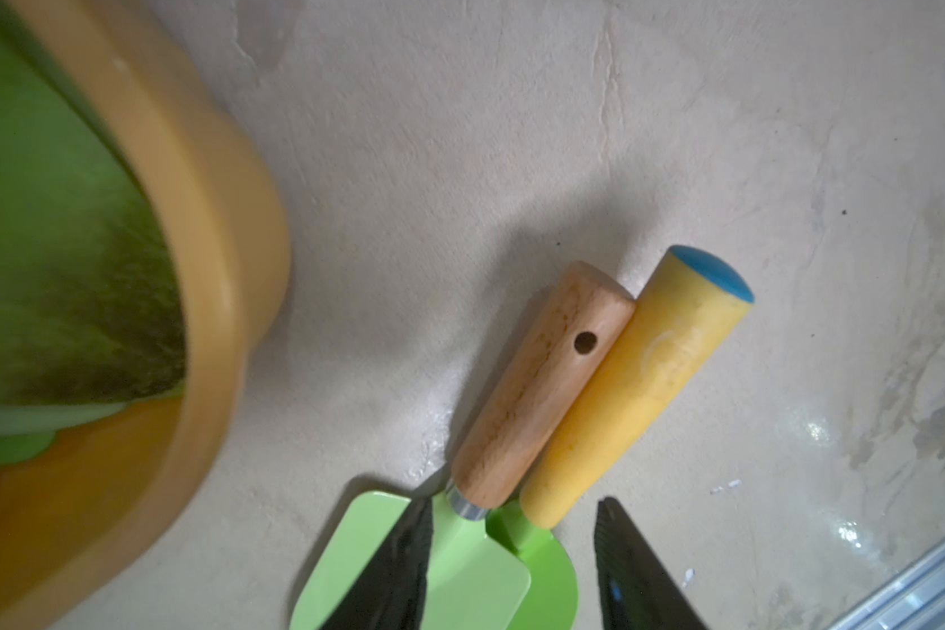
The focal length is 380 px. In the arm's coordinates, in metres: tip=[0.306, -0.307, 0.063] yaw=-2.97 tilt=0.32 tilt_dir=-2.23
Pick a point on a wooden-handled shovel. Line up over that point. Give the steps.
Wooden-handled shovel: pixel (540, 377)
Going straight down, the gripper lands at: (510, 465)
Error right in the picture ~ 0.008 m
Error up in the picture ~ 0.027 m
Picture right, in the arm's axes = (cos(yaw), sin(yaw)) = (cos(-2.97), sin(-2.97)) = (-0.985, -0.171)
Picture up, in the arm's axes = (-sin(yaw), cos(yaw)) = (0.171, -0.985)
Move = error right * picture right + error up * picture up = 0.008 * (-0.985, -0.171) + 0.027 * (0.171, -0.985) = (-0.003, -0.028) m
Target = tip + move = (0.306, -0.307) + (-0.003, -0.028) = (0.303, -0.335) m
Length of the move = sqrt((-0.003)**2 + (-0.028)**2) = 0.028 m
Lined up already (within 0.02 m)? 0.028 >= 0.02, so no
